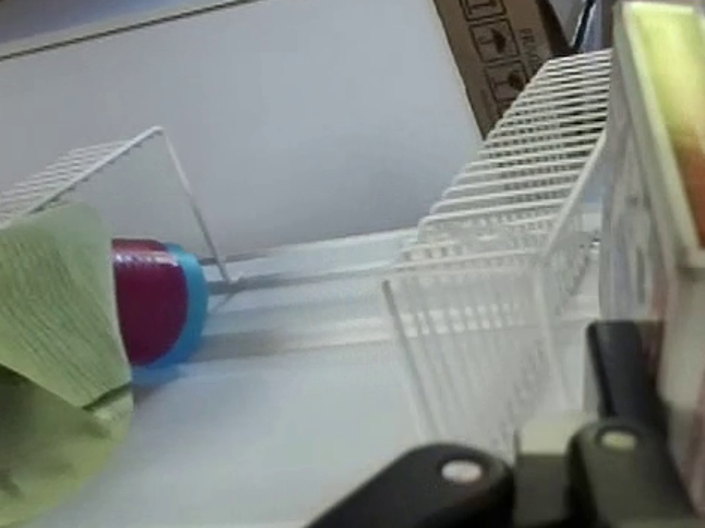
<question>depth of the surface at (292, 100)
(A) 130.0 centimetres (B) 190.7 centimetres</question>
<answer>(A) 130.0 centimetres</answer>
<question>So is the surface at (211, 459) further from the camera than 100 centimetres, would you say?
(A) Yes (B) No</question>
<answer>(B) No</answer>
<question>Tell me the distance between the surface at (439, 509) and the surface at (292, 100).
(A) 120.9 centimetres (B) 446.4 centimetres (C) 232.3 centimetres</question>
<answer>(A) 120.9 centimetres</answer>
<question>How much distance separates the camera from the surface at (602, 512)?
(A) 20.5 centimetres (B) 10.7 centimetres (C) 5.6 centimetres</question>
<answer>(B) 10.7 centimetres</answer>
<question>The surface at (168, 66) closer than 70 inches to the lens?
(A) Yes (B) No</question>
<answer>(A) Yes</answer>
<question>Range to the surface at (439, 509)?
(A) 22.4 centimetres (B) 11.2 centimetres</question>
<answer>(B) 11.2 centimetres</answer>
